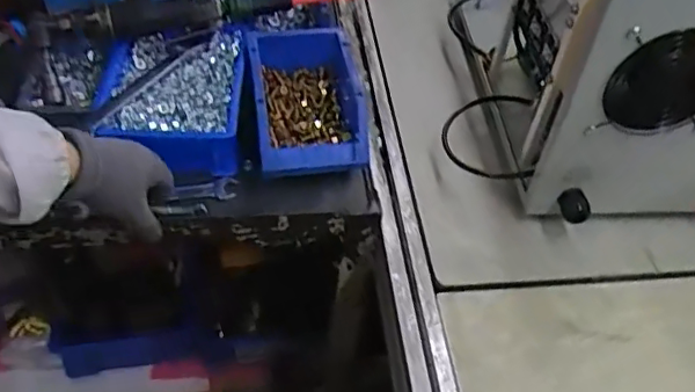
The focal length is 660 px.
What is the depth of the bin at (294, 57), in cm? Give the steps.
Edges: (306, 29), (306, 174)
Real span ≈ 15.6 cm
Span in the image = 174 - 29 = 145 px
Depth = focal length · real span / span in the image = 660 · 15.6 / 145 = 71.0 cm
